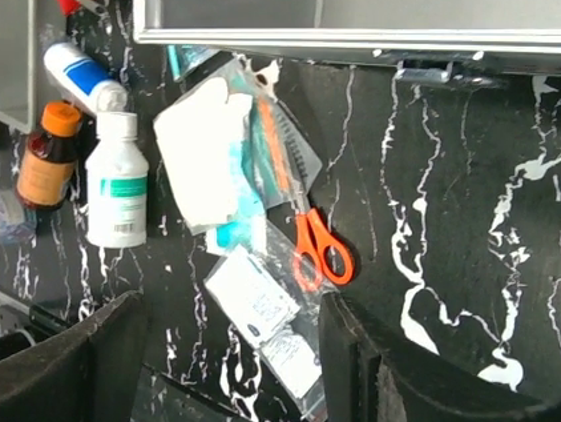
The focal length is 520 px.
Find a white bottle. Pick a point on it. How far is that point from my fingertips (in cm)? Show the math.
Where the fingertips would meet: at (231, 299), depth ≈ 14.9 cm
White bottle: at (118, 168), depth ≈ 38.2 cm
Forward = object depth − fingertip depth = 38.2 − 14.9 = 23.3 cm
Right of the fingertips ≈ -9.5 cm
Down from the fingertips ≈ -6.9 cm
Total distance = √(forward² + right² + down²) = √(23.3² + (-9.5)² + (-6.9)²) = 26.1 cm
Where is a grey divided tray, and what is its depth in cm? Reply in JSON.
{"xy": [12, 15], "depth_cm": 48.6}
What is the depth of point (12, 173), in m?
0.581
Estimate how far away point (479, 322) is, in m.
0.257
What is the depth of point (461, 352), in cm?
26.6
